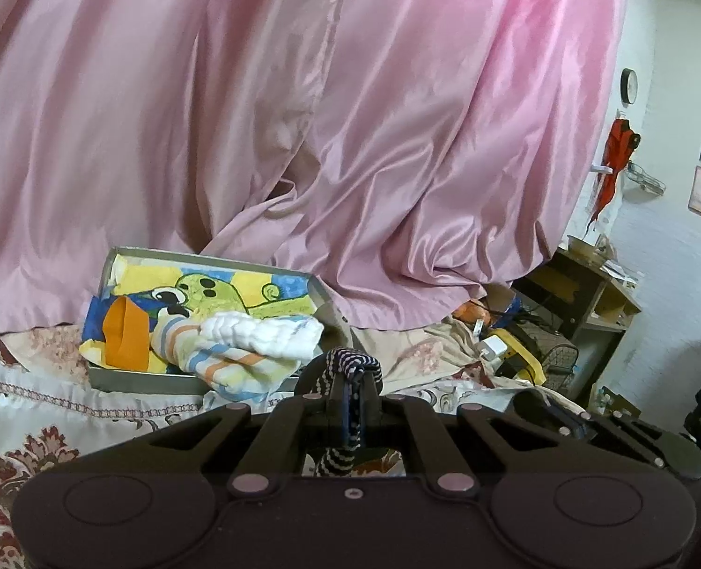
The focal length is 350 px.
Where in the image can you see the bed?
(31, 419)

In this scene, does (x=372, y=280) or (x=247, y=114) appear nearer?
(x=247, y=114)

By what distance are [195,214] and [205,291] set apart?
14.7 centimetres

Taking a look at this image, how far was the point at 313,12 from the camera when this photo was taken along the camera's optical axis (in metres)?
0.408

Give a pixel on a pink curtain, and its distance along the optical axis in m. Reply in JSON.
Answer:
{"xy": [303, 139], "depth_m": 0.536}

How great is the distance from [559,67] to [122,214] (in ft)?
3.269

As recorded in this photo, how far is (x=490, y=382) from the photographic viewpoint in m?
0.606

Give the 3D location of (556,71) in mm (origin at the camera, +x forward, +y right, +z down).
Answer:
(634, 502, -533)

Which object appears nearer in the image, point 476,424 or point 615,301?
point 476,424

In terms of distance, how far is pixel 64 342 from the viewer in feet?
0.954

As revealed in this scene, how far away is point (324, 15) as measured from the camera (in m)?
0.421

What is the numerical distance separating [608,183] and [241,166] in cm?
168.1

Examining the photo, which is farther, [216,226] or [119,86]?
[216,226]

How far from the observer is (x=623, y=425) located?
15.5 centimetres

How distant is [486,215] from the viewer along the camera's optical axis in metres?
0.791

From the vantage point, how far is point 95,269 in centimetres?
42.2

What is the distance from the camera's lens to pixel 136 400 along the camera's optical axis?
0.289 metres

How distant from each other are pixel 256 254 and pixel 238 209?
0.085m

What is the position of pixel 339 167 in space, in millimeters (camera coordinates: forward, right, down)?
(666, -22, -231)
